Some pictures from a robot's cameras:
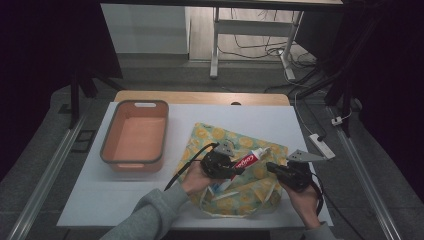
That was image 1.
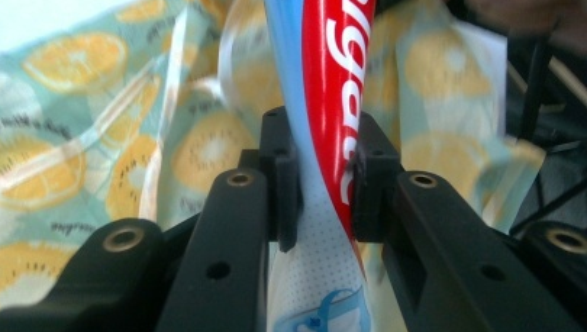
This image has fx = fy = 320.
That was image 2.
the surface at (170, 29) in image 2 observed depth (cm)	21.5
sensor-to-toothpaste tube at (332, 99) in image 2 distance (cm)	8.8
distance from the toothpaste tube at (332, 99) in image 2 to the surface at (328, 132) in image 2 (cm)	0.9
